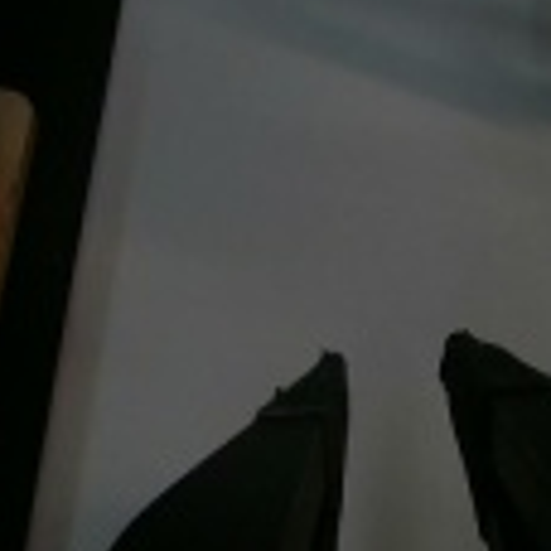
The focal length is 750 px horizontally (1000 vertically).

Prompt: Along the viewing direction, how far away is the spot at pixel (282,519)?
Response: 86 millimetres.

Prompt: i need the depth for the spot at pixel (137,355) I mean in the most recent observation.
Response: 217 millimetres.

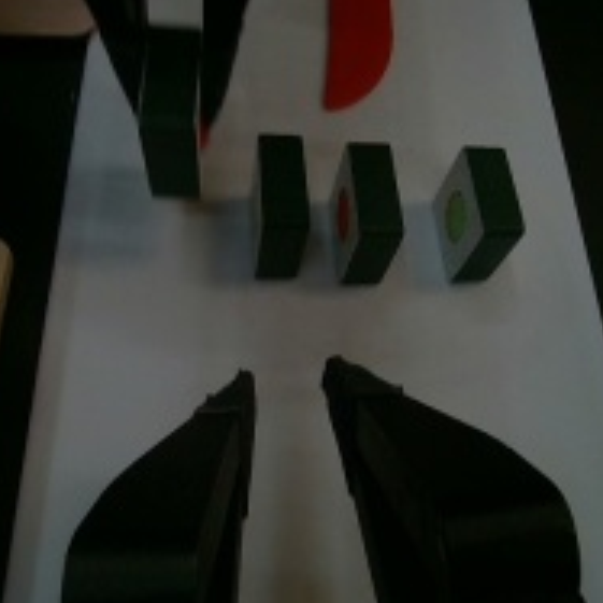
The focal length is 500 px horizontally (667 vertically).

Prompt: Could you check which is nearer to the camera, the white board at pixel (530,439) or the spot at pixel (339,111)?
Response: The white board at pixel (530,439).

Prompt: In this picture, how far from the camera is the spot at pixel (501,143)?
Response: 290 millimetres.

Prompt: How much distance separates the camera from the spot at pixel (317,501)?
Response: 210 millimetres.

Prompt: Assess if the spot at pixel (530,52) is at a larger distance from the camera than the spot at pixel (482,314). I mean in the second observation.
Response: Yes.

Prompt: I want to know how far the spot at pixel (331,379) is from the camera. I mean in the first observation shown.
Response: 127 millimetres.

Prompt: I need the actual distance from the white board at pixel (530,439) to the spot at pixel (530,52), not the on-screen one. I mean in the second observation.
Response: 189 millimetres.

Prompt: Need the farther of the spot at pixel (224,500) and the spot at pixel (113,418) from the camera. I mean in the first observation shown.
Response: The spot at pixel (113,418).

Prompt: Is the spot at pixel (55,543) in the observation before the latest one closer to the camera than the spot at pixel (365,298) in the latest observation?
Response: Yes.

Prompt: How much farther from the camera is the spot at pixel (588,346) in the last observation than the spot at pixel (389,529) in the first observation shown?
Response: 52 millimetres.

